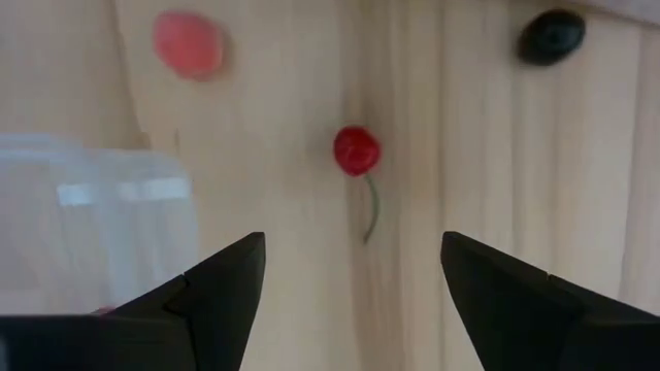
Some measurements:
Operator: Using a camera-centered coordinate system with x right, y up, z backward, where is the small dark ball, in millimeters?
Robot: [98, 66, -147]
